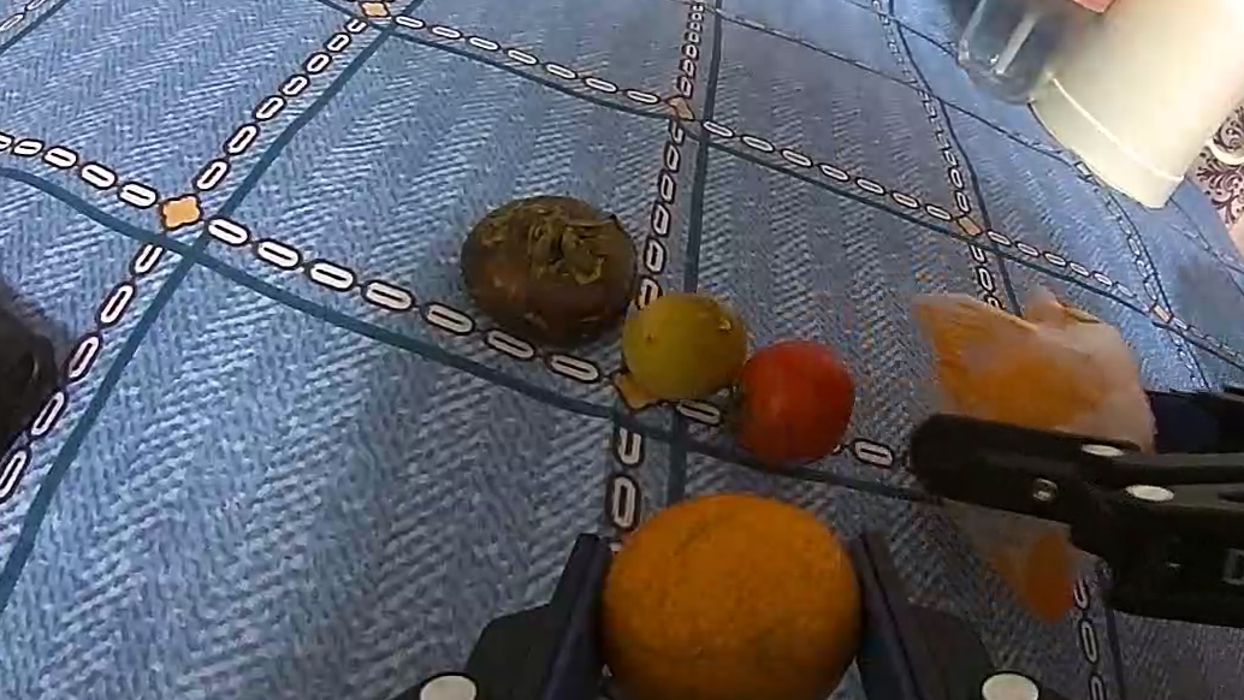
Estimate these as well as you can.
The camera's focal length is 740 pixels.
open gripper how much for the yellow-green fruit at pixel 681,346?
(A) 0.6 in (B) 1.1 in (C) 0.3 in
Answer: B
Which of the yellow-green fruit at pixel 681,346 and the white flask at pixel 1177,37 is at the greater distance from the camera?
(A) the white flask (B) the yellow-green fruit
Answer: A
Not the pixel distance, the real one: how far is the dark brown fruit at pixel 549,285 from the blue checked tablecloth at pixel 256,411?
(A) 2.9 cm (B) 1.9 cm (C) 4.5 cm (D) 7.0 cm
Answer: D
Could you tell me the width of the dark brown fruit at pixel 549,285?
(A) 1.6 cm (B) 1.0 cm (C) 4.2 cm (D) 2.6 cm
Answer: C
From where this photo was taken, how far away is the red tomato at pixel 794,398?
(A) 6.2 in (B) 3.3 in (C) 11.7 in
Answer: A
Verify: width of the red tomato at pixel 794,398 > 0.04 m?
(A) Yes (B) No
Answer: B
